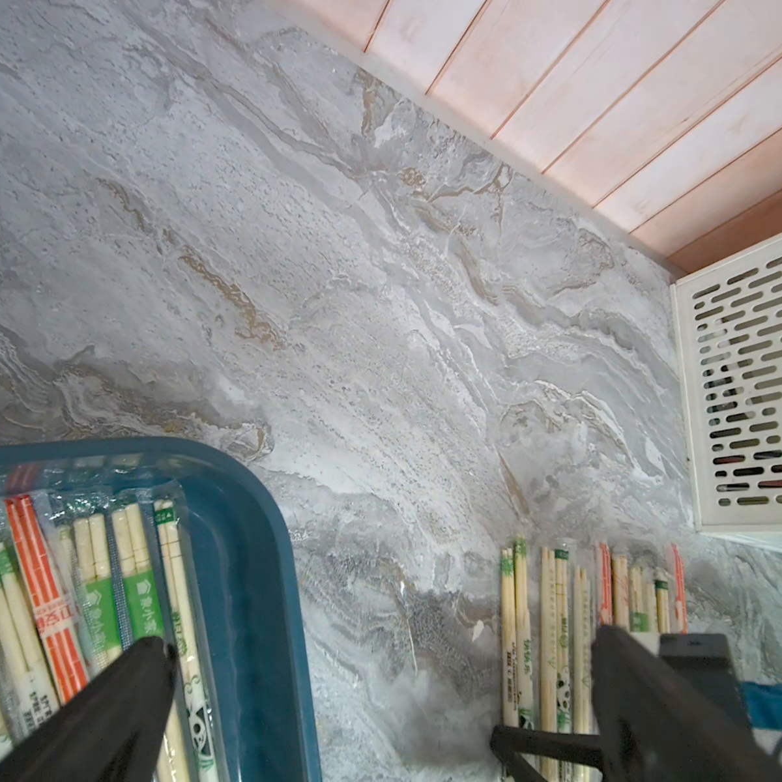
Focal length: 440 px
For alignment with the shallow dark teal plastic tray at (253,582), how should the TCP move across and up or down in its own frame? 0.060 meters to the left, then 0.078 meters down
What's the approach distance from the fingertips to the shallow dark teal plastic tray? around 0.088 meters
